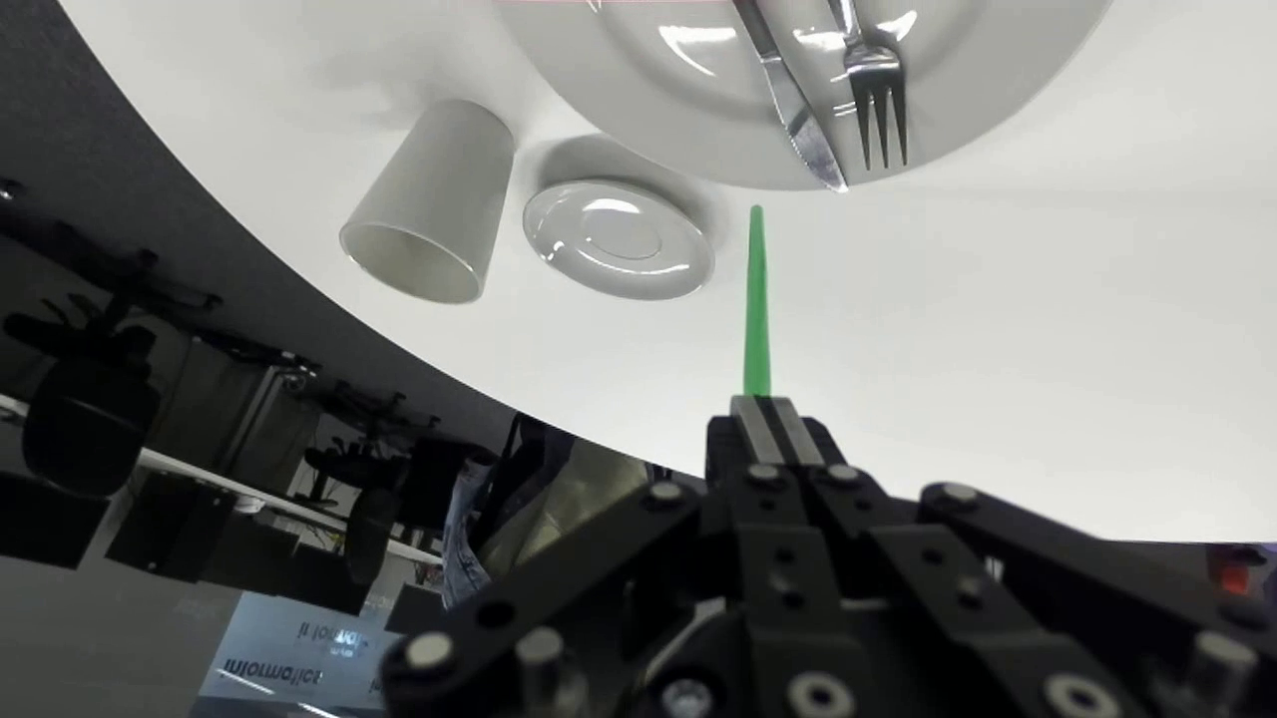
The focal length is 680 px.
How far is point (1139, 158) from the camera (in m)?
0.340
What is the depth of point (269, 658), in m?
4.254
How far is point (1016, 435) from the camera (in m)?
0.649
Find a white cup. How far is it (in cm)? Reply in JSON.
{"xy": [419, 232], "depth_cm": 37.6}
